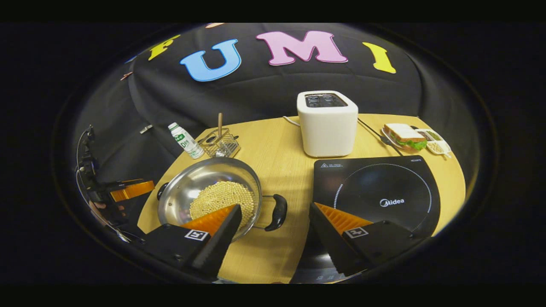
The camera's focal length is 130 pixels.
- Determine whether point (202,194) or point (196,124) is closer to the camera.
= point (202,194)
- depth check: point (338,244) beyond point (232,216)? (yes/no)
= no
- Depth of point (322,227) from the viewer? Measure in cm.
= 9.9
- Distance of point (323,97) relative to point (322,227)? Measure in cm.
= 34.5
